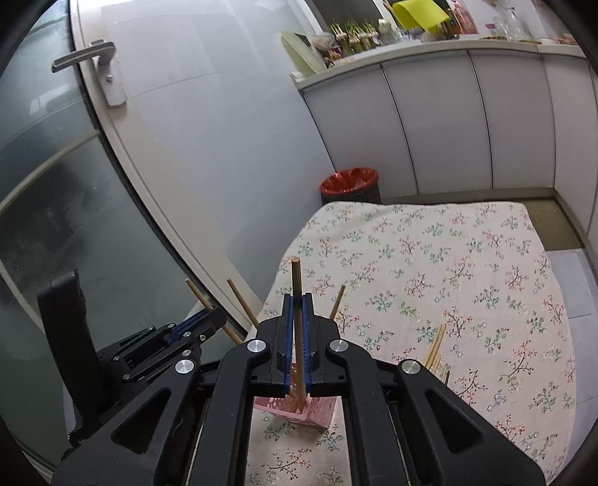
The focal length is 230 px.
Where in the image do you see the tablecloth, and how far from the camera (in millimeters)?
[449, 262], 374 millimeters

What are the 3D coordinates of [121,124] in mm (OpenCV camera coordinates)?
(-285, -193, 249)

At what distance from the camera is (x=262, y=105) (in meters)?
0.709

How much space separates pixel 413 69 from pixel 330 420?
3.569ft

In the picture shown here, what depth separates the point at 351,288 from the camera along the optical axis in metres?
0.440

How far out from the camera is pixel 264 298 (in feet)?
2.266

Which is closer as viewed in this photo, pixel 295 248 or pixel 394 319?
pixel 394 319

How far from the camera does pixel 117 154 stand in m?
0.252

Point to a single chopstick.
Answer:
[297, 299]

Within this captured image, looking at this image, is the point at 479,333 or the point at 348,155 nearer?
the point at 479,333

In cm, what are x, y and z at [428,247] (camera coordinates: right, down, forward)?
(27.0, 0.7, 42.5)

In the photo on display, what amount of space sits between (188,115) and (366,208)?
1.775 ft

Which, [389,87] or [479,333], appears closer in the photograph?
[479,333]

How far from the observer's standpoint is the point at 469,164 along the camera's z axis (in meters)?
0.765

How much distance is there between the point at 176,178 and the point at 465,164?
1067 mm

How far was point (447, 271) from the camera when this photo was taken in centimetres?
36.2

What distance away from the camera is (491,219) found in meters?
0.384

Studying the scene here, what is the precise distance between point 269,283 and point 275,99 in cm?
68.4

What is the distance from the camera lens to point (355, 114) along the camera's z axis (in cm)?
88.1
